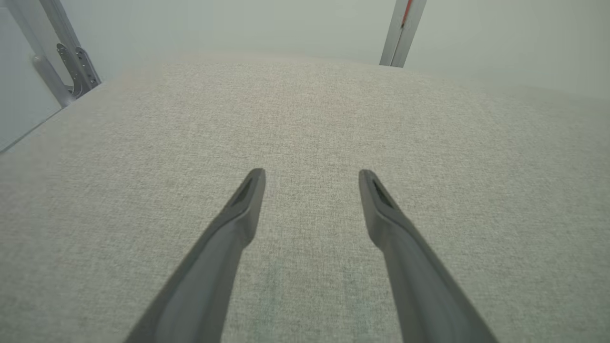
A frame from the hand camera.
is the camera less than 20 in away from the spot at (x=460, y=14)
Answer yes or no. No.
depth check: the spot at (x=147, y=237) beyond the spot at (x=164, y=121)? Answer yes or no. No.
Checking: how far is the spot at (x=502, y=328) from my camera right now, in inches? 5.3
How far is the spot at (x=381, y=95) away from the spot at (x=502, y=328), in inches? 10.1
What's the camera's distance to the spot at (x=273, y=79), in inches? 12.7
